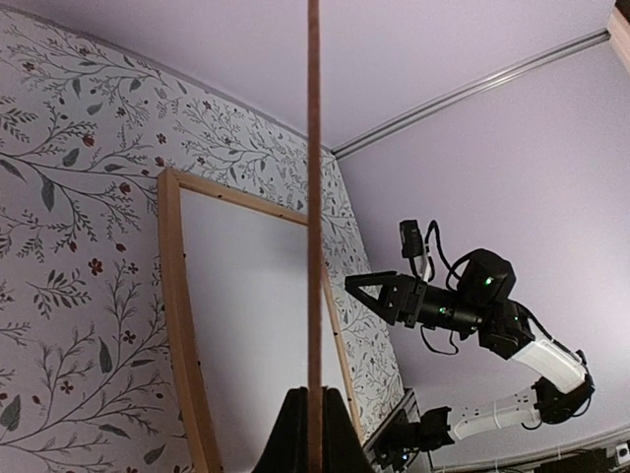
Prompt: Which of these is closer to the viewer: pixel [512, 89] or pixel [111, 456]? Reply in plain English.
Response: When pixel [512, 89] and pixel [111, 456] are compared by distance to the camera, the closer is pixel [111, 456].

Prompt: Looking at this photo, what's the depth of pixel [250, 51]? Reply in plain English.
Response: From where the picture was taken, pixel [250, 51] is about 52.3cm away.

Prompt: Which is farther out, pixel [505, 203] or pixel [374, 301]? Reply in plain English.
Response: Given pixel [505, 203] and pixel [374, 301], the farther one from the lens is pixel [505, 203].

Prompt: How far is pixel [256, 322] from pixel [505, 203]? Reply in plain English.
Response: The Euclidean distance from pixel [256, 322] to pixel [505, 203] measures 69.1cm.

Prompt: Which of pixel [387, 394] and pixel [256, 322] is the camera farther from? Reply in plain English.
Response: Out of pixel [387, 394] and pixel [256, 322], the one further from the camera is pixel [387, 394].

Prompt: What is the distance between pixel [374, 301] and pixel [111, 456], measured point to point? Reply in plain English.
Response: From pixel [374, 301] to pixel [111, 456] it is 35.8cm.

Prompt: how far is pixel [512, 89] from pixel [387, 394] in real life
Reply in plain English.
Response: Pixel [387, 394] and pixel [512, 89] sit about 86.9cm from each other.

